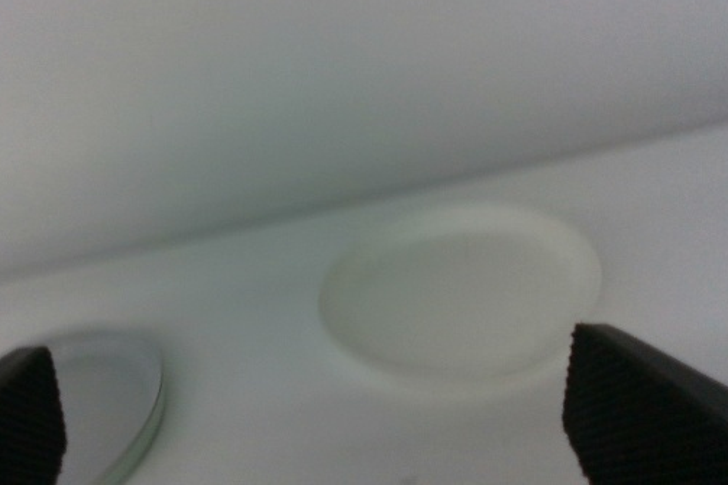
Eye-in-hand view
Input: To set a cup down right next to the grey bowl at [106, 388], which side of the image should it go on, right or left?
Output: Left
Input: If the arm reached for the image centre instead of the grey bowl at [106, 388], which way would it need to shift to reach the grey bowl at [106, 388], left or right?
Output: Left
